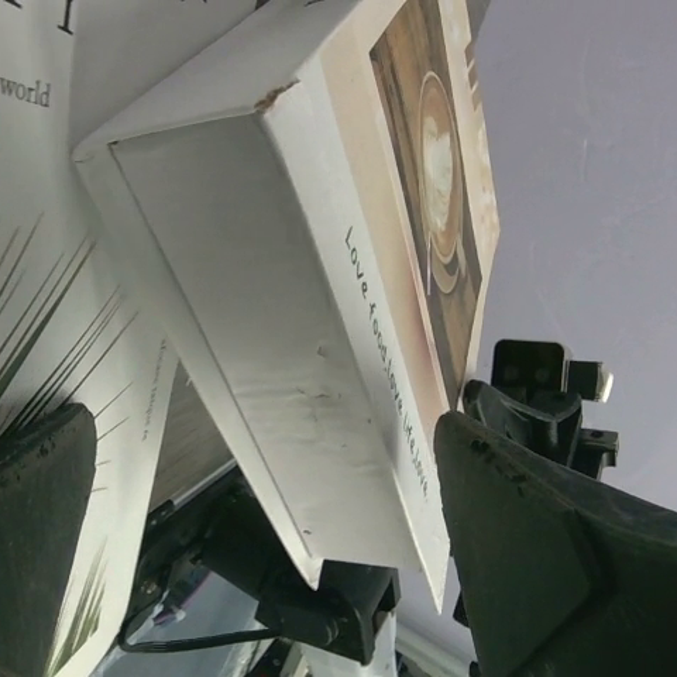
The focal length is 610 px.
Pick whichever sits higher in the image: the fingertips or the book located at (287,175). the book located at (287,175)
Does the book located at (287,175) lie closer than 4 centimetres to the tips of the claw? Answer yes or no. no
